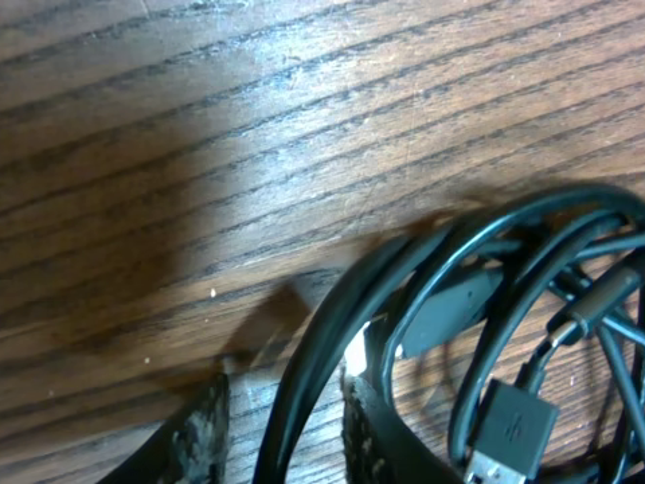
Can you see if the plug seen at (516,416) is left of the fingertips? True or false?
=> False
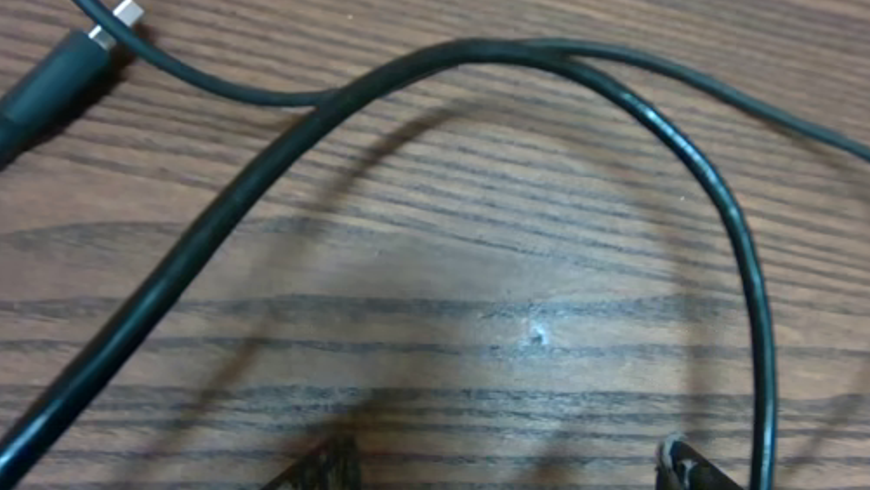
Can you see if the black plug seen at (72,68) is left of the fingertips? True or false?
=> True
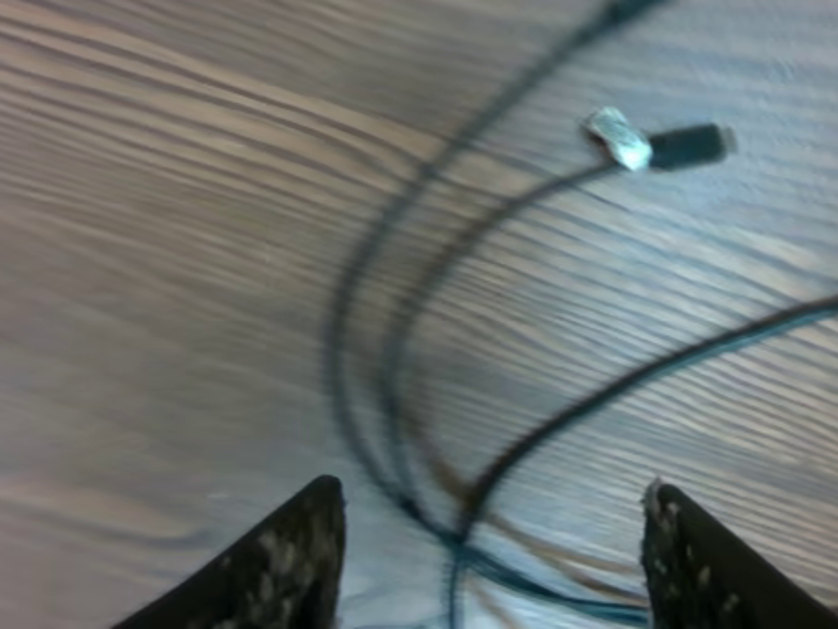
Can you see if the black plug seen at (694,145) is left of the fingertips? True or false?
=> False
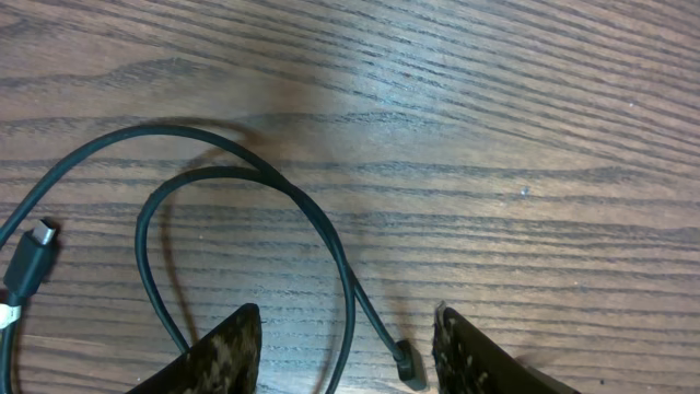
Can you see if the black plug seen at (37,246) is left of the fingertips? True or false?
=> True
